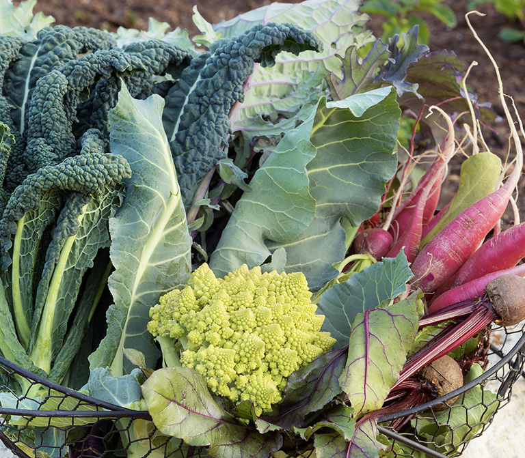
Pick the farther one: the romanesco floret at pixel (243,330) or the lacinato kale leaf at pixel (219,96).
lacinato kale leaf
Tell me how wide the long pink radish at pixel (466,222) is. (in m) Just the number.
0.030
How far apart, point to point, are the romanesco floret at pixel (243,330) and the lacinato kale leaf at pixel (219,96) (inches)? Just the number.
8.2
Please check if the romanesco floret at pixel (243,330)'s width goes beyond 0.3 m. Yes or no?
No
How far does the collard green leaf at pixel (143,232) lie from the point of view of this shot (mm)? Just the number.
570
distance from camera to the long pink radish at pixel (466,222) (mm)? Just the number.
634
